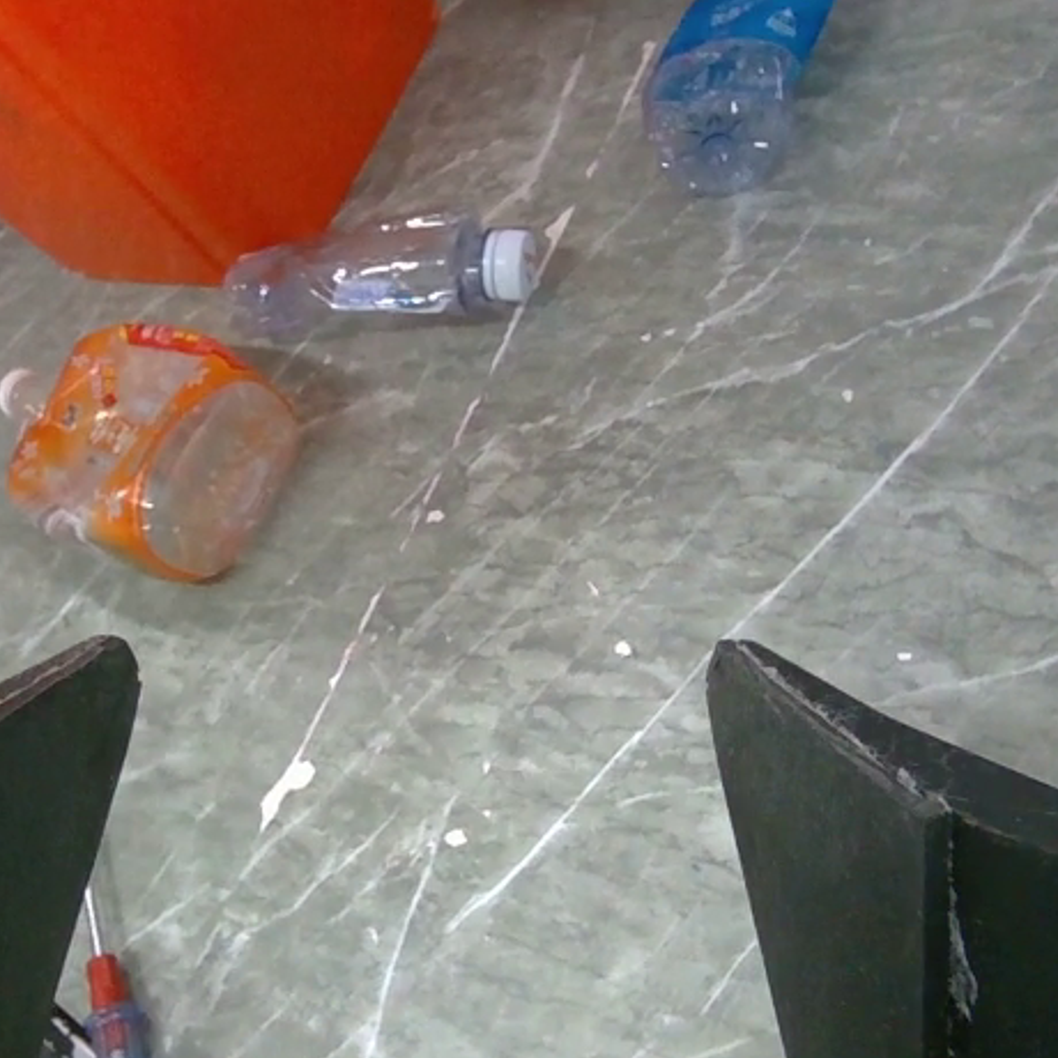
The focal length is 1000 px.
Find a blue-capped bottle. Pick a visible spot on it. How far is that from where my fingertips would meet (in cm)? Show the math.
Where the fingertips would meet: at (421, 661), depth ≈ 14.9 cm
Blue-capped bottle: at (730, 67), depth ≈ 43.6 cm
Ahead = object depth - fingertip depth = 43.6 - 14.9 = 28.7 cm
Right of the fingertips ≈ 12.5 cm
Down from the fingertips ≈ -22.4 cm
Total distance = √(ahead² + right² + down²) = √(28.7² + 12.5² + (-22.4)²) = 38.5 cm
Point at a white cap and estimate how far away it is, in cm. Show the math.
Pixel: (511, 263)
Edges: (510, 228), (510, 302)
Span in the image = 302 - 228 = 74 px
Actual span ≈ 3.3 cm
Depth = focal length × actual span / span in the image = 1000 × 3.3 / 74 = 44.6 cm
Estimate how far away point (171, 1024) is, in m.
0.39
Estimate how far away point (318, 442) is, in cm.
50.1
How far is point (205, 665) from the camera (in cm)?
46.6
